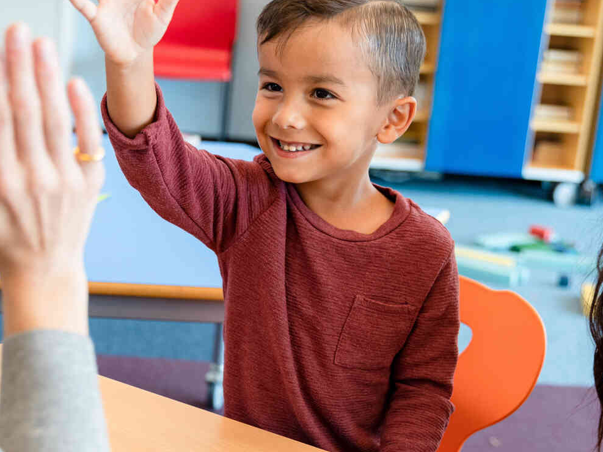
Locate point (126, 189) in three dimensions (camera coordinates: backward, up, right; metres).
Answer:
(-2.26, 0.08, -0.39)

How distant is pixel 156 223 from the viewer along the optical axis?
201cm

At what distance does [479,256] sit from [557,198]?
4.82 ft

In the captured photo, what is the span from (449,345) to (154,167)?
19.7 inches

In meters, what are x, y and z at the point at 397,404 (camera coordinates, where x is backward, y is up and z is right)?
(-1.45, -0.25, 0.14)

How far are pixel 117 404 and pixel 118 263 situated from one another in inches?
21.2

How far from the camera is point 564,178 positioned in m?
5.58

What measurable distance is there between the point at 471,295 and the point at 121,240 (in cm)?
66

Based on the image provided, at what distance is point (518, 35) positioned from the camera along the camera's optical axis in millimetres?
5323

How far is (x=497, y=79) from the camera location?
5.38 meters

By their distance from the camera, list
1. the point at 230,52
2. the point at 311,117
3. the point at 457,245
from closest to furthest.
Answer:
the point at 311,117, the point at 457,245, the point at 230,52

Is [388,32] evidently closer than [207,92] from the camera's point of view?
Yes

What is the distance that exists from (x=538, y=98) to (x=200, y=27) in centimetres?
191

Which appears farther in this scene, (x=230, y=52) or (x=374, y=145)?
(x=230, y=52)

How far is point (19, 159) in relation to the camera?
61 centimetres

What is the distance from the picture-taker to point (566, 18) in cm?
549

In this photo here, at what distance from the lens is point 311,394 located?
4.69 feet

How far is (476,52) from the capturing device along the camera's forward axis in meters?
5.33

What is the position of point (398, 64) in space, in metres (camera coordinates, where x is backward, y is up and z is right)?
(-1.49, 0.23, 0.14)

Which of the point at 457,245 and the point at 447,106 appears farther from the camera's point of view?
the point at 447,106

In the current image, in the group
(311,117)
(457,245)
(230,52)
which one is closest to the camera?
(311,117)

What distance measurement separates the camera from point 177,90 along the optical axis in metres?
5.74

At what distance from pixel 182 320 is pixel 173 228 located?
1.17ft
